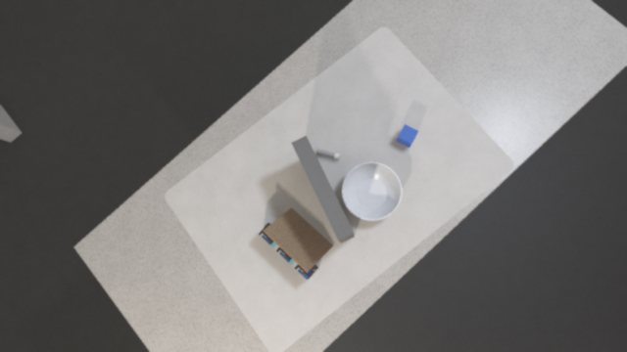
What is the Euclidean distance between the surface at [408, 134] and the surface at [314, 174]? 24.0 cm
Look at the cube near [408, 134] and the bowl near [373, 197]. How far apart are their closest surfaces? 6.7 cm
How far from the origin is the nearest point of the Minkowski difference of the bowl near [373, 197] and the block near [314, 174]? 1.2 cm
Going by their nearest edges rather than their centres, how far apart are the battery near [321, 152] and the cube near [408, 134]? 12.6 cm
